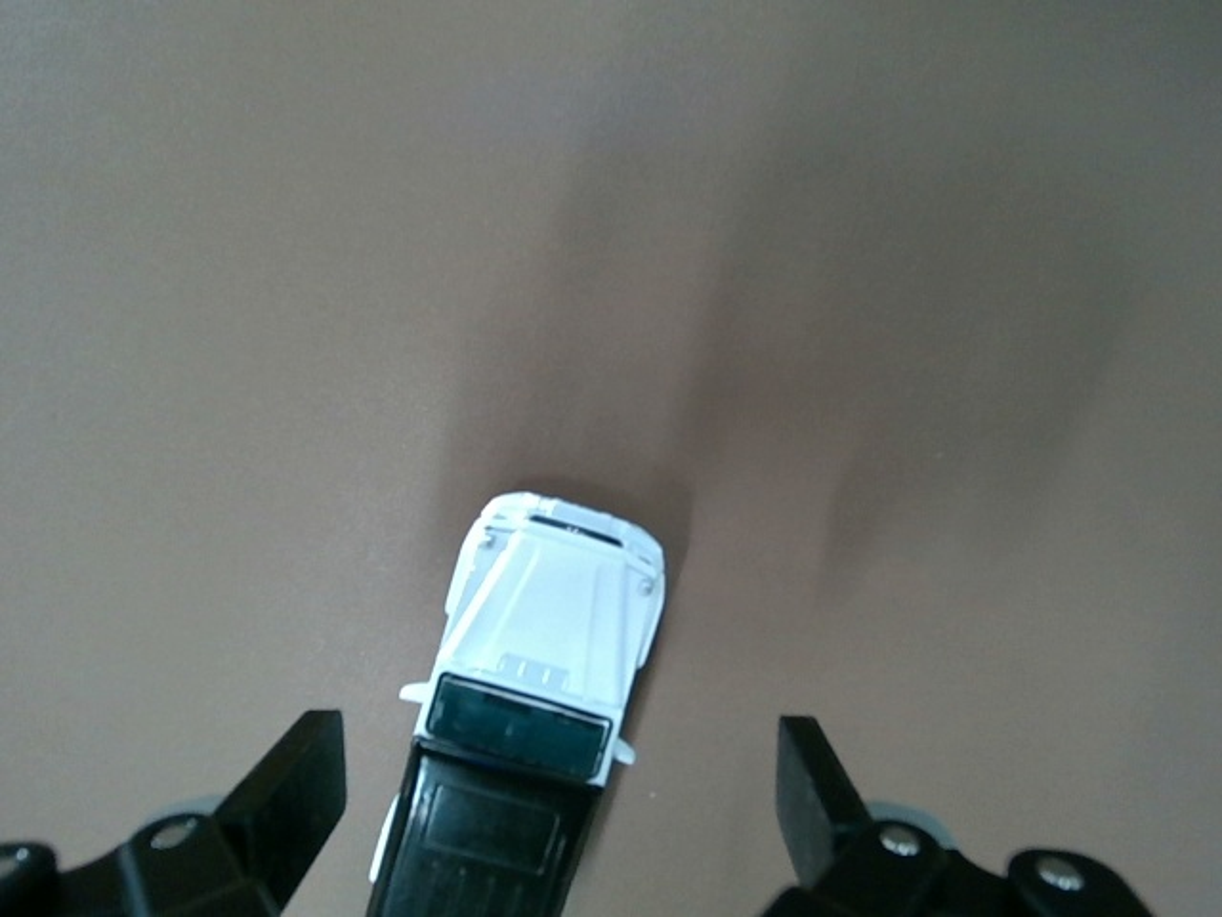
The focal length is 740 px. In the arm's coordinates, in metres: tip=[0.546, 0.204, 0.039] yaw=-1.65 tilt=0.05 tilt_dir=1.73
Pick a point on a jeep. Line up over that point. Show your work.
Jeep: pixel (537, 709)
Where the gripper would land: (567, 730)
Offset right in the image ≈ -0.006 m
Offset up in the image ≈ 0.005 m
Image right, in the arm's axes = (cos(yaw), sin(yaw)) = (cos(-1.65), sin(-1.65)) = (-0.079, -0.997)
Image up, in the arm's axes = (-sin(yaw), cos(yaw)) = (0.997, -0.079)
Move = offset right × image right + offset up × image up = -0.006 × (-0.079, -0.997) + 0.005 × (0.997, -0.079) = (0.005, 0.006) m
Target = tip + move = (0.546, 0.204) + (0.005, 0.006) = (0.551, 0.210) m
Length of the move = √(0.005² + 0.006²) = 0.008 m
Lined up before moving (within 0.02 m)? 0.008 < 0.02, so yes
